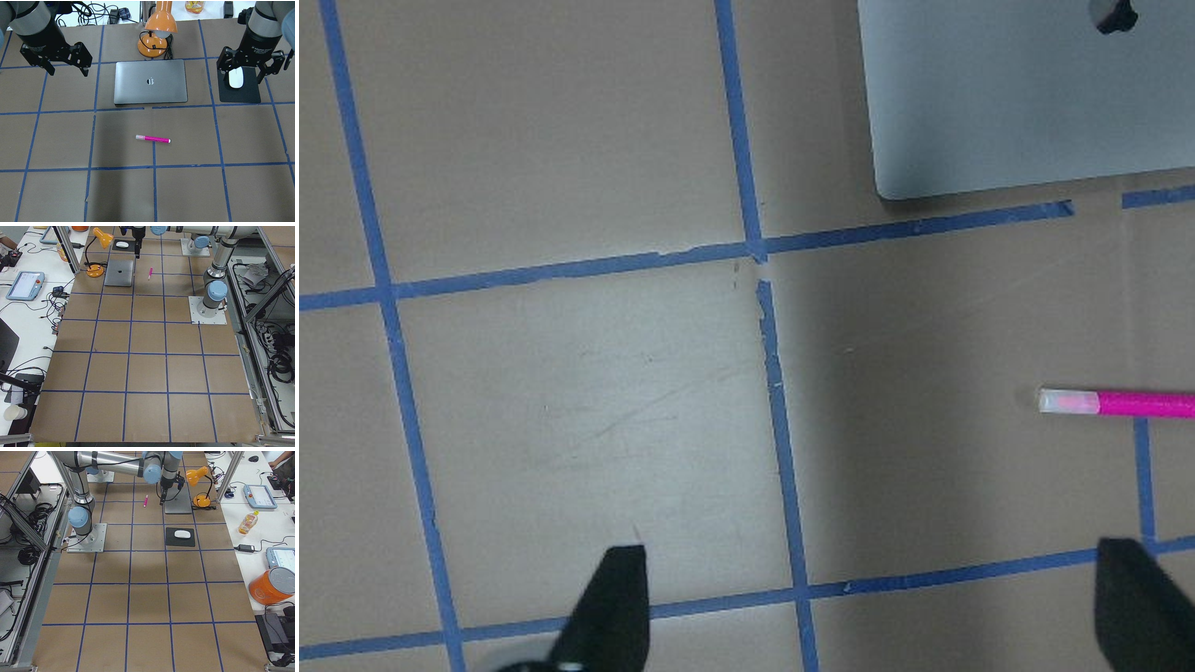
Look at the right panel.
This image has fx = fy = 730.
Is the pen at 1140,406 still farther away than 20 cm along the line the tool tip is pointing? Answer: Yes
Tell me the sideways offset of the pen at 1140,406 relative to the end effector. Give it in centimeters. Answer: Right: 20.1 cm
